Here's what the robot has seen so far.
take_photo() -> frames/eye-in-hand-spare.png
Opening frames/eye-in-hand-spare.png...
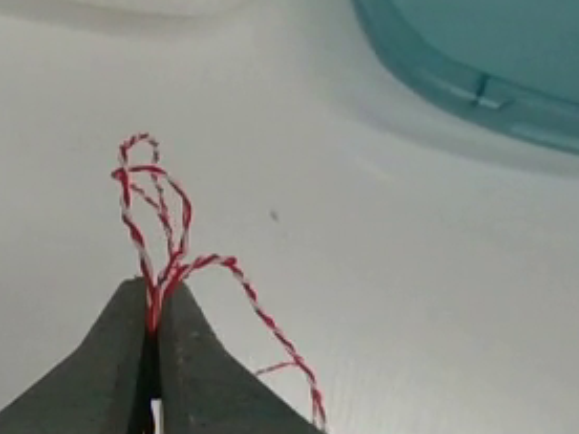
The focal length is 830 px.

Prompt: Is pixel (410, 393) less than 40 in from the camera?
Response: Yes.

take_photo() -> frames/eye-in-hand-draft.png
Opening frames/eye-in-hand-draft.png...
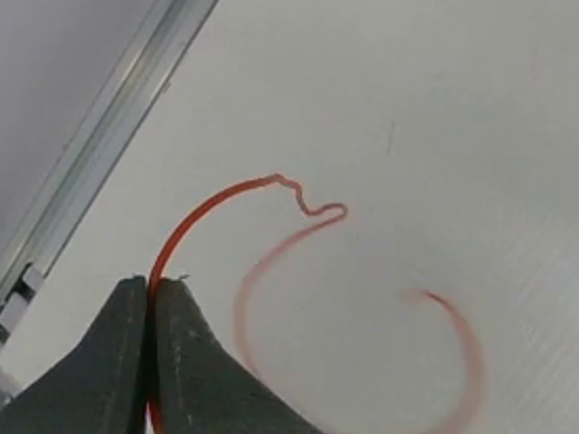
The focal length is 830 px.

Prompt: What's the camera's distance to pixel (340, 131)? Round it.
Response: In camera coordinates, pixel (340, 131) has a depth of 16 in.

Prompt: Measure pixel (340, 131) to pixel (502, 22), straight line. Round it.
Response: In the real scene, pixel (340, 131) and pixel (502, 22) are separated by 3 in, point to point.

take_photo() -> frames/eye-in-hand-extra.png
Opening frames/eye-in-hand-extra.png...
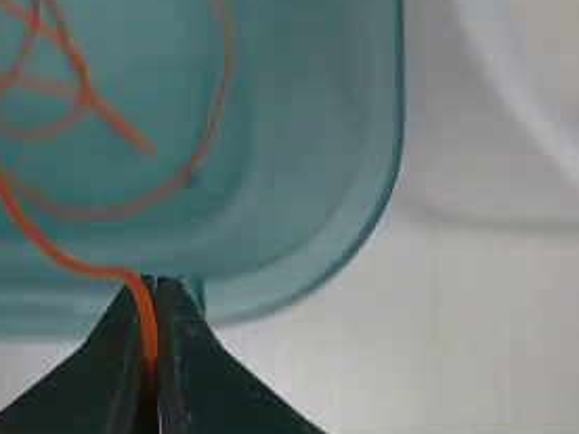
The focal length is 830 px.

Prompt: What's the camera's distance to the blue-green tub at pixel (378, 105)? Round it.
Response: The blue-green tub at pixel (378, 105) appears at a camera distance of 12 in.

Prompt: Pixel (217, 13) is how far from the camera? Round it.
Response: The camera's distance to pixel (217, 13) comes out to 15 in.

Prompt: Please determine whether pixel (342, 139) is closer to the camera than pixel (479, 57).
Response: No.

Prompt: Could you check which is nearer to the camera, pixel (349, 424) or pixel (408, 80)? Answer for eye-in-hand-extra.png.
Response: Between pixel (408, 80) and pixel (349, 424), the nearer to the camera turns out to be pixel (408, 80).

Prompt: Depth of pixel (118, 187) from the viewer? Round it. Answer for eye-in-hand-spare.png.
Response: In camera coordinates, pixel (118, 187) has a depth of 17 in.

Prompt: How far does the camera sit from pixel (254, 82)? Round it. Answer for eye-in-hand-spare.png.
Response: Seen from the camera, pixel (254, 82) lies at a depth of 18 in.

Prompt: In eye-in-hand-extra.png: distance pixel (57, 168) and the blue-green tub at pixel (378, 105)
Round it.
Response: The straight-line distance between pixel (57, 168) and the blue-green tub at pixel (378, 105) is 5 in.

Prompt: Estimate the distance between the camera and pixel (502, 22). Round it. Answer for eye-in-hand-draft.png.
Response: Measured from the camera, pixel (502, 22) is 15 in away.

